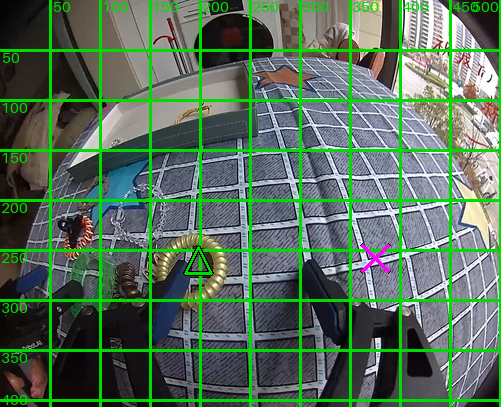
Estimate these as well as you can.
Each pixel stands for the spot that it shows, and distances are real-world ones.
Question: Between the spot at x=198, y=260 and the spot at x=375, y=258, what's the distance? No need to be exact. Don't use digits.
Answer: one hundred thirty-two millimetres

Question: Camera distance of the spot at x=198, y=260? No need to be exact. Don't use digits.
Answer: one hundred thirty-six millimetres

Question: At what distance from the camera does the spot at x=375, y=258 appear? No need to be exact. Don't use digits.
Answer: one hundred sixteen millimetres

